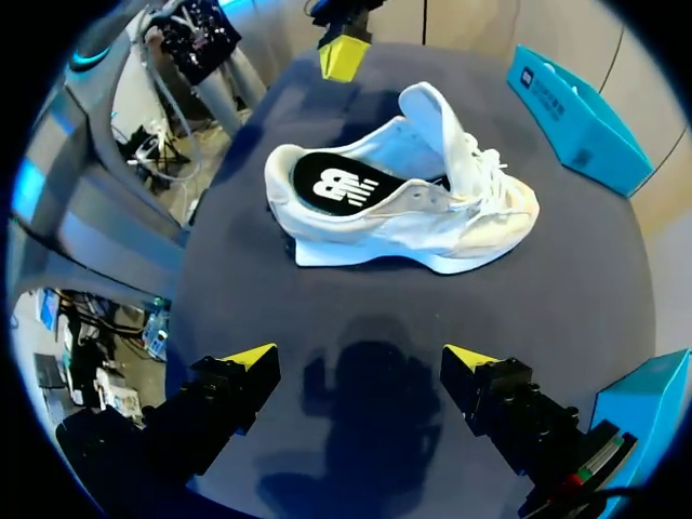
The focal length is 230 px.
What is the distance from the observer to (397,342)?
21.5 centimetres

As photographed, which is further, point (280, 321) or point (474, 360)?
point (280, 321)

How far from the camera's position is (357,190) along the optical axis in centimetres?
19.1

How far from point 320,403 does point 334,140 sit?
1.160ft

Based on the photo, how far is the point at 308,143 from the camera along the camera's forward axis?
1.032 ft

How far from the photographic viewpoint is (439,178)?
21.7 centimetres

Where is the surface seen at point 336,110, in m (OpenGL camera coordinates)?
(-0.043, 0.281, -0.340)

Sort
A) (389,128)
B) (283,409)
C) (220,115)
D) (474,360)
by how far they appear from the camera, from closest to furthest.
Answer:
(474,360) → (389,128) → (283,409) → (220,115)

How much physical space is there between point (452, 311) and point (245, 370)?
0.20 meters

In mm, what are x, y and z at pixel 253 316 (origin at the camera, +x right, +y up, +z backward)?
(-122, -57, -235)

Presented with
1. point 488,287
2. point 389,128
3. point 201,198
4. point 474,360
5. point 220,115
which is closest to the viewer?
point 474,360

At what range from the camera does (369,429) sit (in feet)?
0.62

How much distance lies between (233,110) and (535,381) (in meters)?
1.76

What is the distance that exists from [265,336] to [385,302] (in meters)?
0.14

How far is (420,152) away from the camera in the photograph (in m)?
0.19

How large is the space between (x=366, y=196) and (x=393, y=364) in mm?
162

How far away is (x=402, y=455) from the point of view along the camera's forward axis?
17.4cm

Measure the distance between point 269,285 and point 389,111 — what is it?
341 millimetres

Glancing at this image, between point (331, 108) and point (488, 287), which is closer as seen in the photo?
point (488, 287)

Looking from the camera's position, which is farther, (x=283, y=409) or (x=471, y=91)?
(x=471, y=91)

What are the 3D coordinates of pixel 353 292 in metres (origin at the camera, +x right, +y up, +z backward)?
(-0.008, -0.027, -0.235)

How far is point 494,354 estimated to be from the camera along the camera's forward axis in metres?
0.20

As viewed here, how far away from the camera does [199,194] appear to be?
4.376ft
